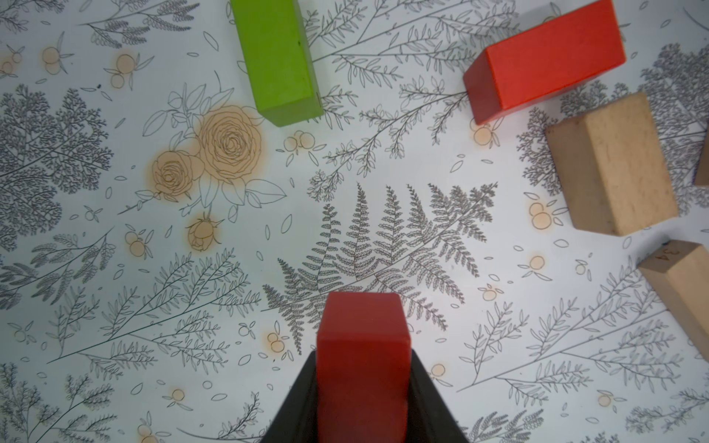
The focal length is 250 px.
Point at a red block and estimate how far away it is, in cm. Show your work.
Location: (525, 69)
Edge pixels: (530, 29), (557, 94)
Size in the image = √((557 - 530)² + (94 - 29)²) = 70 px
Actual size ≈ 3.1 cm
Depth = focal length · actual size / size in the image = 250 · 3.1 / 70 = 11.1 cm
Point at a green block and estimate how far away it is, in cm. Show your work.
Location: (269, 20)
Edge pixels: (246, 65), (309, 50)
Size in the image = √((309 - 246)² + (65 - 50)²) = 65 px
Actual size ≈ 3.1 cm
Depth = focal length · actual size / size in the image = 250 · 3.1 / 65 = 11.9 cm
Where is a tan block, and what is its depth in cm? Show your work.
Location: (604, 145)
Edge pixels: (594, 109), (632, 232)
Size in the image = √((632 - 594)² + (232 - 109)²) = 129 px
Actual size ≈ 5.9 cm
Depth = focal length · actual size / size in the image = 250 · 5.9 / 129 = 11.4 cm
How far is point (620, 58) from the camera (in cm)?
11.5
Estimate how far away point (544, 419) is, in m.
0.162
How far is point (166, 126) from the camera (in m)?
0.155
